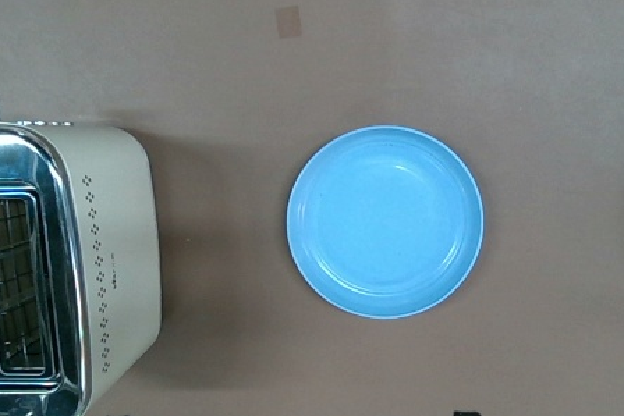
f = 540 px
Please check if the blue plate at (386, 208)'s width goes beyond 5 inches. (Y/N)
Y.
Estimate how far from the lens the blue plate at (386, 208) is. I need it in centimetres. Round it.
56 centimetres.
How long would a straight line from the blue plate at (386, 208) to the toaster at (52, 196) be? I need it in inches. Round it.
12 inches.
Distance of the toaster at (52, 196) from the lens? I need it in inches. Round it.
16 inches.
